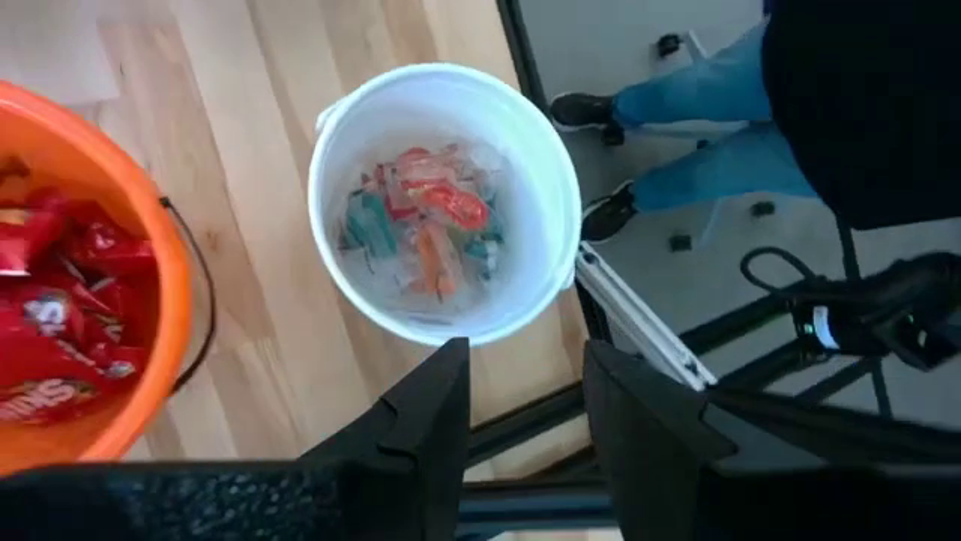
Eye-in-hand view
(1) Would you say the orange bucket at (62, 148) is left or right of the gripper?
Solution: Hmm, left.
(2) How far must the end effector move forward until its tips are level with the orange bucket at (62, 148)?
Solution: 9.7 cm from the fingertips.
